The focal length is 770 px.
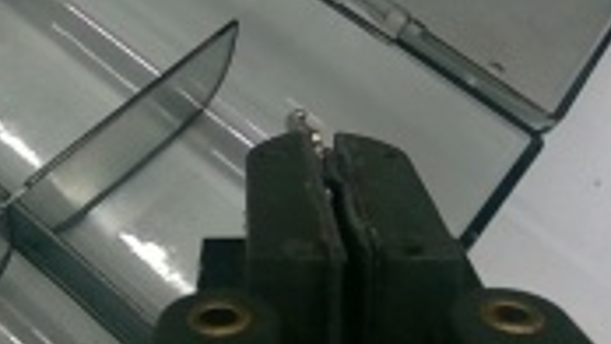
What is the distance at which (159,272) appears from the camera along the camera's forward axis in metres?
0.15

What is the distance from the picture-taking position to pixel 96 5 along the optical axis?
0.592 ft

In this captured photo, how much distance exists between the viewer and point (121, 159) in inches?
5.91

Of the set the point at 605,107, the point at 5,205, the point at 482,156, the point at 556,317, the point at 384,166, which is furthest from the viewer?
the point at 605,107

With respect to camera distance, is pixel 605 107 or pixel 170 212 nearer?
pixel 170 212

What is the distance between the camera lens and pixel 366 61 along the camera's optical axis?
188mm

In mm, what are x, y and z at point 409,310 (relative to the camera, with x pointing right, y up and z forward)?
(10, -14, 77)

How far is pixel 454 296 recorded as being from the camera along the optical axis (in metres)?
0.08

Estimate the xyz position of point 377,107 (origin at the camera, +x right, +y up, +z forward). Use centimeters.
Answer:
(1.7, 1.5, 18.2)

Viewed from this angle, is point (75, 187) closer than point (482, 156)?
Yes

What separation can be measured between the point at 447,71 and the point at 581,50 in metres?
0.10

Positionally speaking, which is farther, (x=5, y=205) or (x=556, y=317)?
(x=5, y=205)

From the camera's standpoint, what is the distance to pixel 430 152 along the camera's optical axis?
7.03 inches

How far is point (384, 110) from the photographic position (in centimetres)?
18.2

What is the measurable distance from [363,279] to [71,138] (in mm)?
98

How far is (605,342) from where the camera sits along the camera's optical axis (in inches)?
6.43

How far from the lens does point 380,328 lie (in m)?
0.08

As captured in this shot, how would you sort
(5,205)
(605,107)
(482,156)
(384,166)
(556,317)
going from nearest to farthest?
(556,317)
(384,166)
(5,205)
(482,156)
(605,107)

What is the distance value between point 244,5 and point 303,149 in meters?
0.09

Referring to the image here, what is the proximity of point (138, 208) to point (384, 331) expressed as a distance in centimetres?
8.6

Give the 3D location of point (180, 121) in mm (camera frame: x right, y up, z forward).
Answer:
(-27, 11, 163)

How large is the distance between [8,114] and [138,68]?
0.102ft

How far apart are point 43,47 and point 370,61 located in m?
0.08
